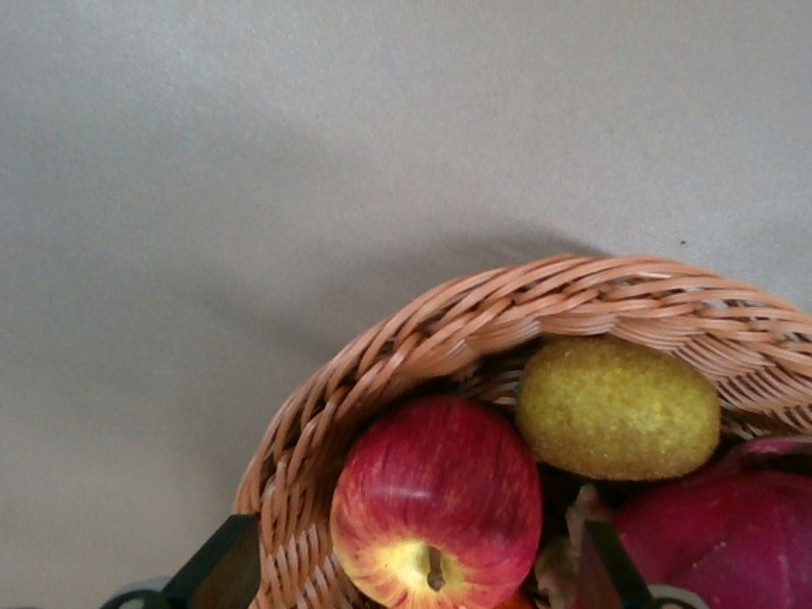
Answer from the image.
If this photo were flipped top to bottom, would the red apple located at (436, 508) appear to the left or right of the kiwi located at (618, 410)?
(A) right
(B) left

B

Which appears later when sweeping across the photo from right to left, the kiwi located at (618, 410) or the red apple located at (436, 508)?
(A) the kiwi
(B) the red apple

B

